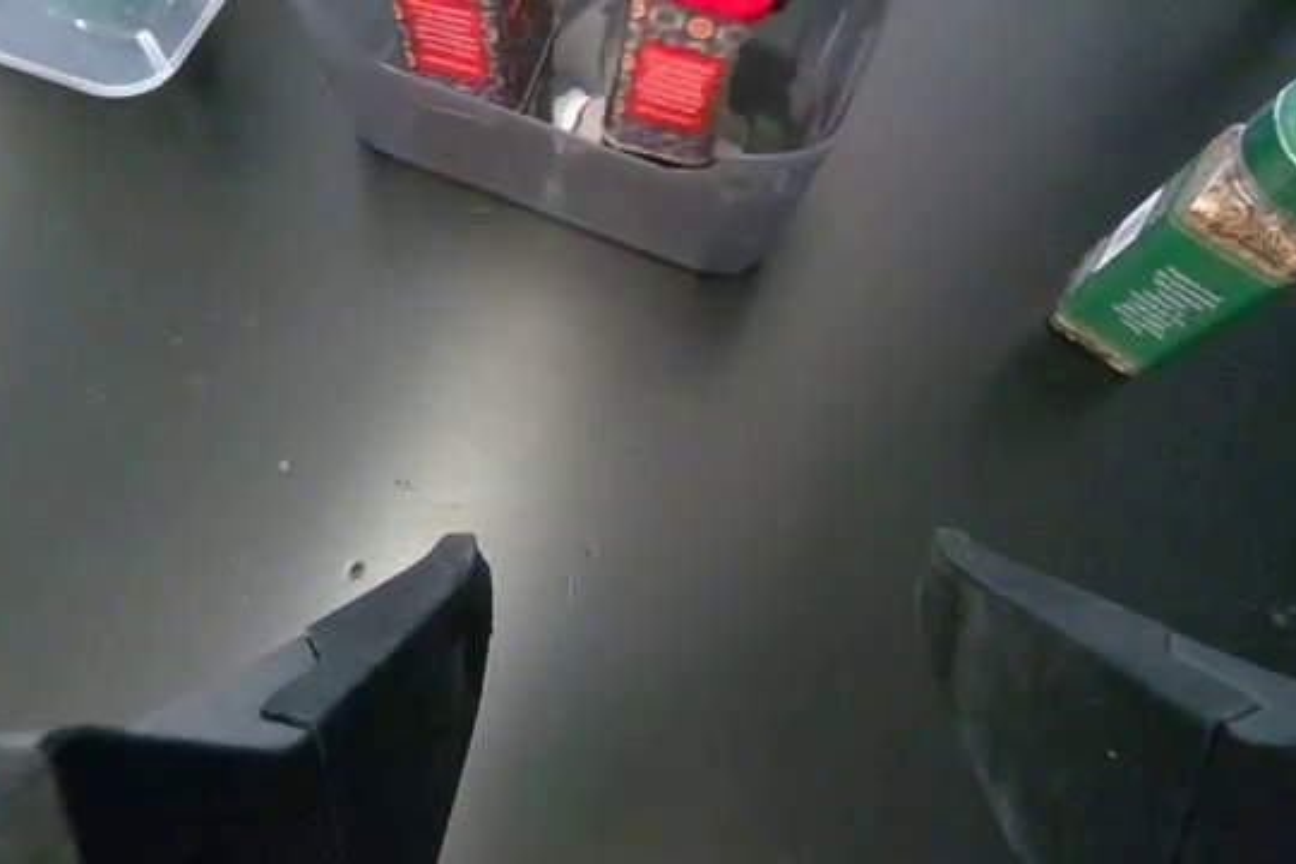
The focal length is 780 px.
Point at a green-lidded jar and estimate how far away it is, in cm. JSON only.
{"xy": [1282, 188], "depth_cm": 22.9}
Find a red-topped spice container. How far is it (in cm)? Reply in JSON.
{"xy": [668, 46], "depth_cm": 25.1}
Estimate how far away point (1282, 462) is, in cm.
30.6
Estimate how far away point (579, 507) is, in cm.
27.5
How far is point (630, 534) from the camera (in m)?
0.274
